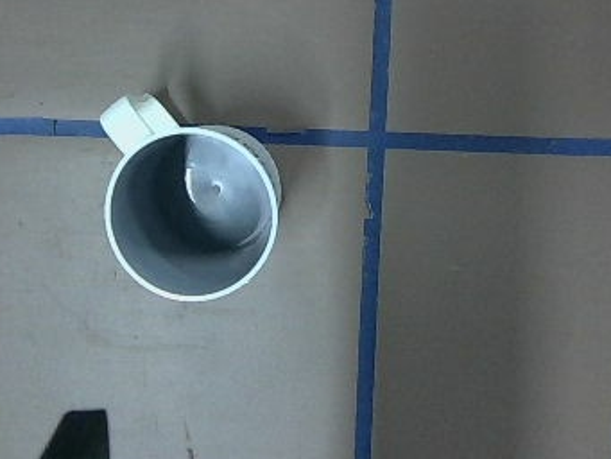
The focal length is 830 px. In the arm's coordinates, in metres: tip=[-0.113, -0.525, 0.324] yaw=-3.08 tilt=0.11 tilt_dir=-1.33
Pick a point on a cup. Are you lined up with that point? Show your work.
Cup: pixel (192, 201)
Spot straight below the gripper: (329, 226)
Gap right in the picture ~ -0.080 m
Gap up in the picture ~ 0.016 m
Picture right, in the arm's axes = (cos(yaw), sin(yaw)) = (cos(-3.08), sin(-3.08)) = (-0.998, -0.062)
Picture up, in the arm's axes = (-sin(yaw), cos(yaw)) = (0.062, -0.998)
Move = gap right * picture right + gap up * picture up = -0.080 * (-0.998, -0.062) + 0.016 * (0.062, -0.998) = (0.081, -0.011) m
Goal = tip + move = (-0.113, -0.525) + (0.081, -0.011) = (-0.032, -0.536) m
Distance to move = sqrt(0.081**2 + (-0.011)**2) = 0.082 m
Lined up (within 0.02 m)? 0.082 >= 0.02, so no
